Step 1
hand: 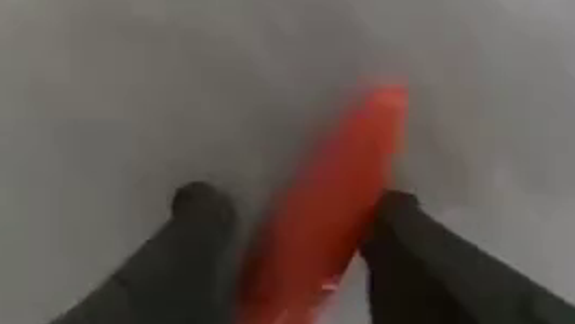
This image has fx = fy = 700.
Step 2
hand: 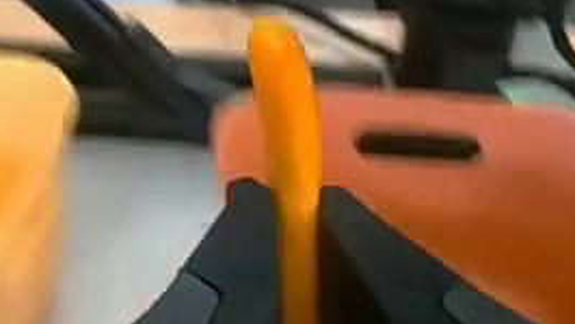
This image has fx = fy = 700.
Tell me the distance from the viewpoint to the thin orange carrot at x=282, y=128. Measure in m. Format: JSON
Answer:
{"result_m": 0.103}
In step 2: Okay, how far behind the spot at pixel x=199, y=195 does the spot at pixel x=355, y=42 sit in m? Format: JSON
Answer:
{"result_m": 0.132}
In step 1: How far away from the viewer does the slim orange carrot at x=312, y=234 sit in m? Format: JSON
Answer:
{"result_m": 0.099}
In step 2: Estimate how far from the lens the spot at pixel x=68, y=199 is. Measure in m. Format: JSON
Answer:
{"result_m": 0.315}
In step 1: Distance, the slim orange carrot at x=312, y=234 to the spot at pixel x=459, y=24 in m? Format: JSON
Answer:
{"result_m": 0.035}
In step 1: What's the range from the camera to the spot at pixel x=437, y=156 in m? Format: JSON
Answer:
{"result_m": 0.100}
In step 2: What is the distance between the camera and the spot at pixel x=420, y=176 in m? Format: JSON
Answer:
{"result_m": 0.264}
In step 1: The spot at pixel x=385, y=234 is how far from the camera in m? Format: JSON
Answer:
{"result_m": 0.095}
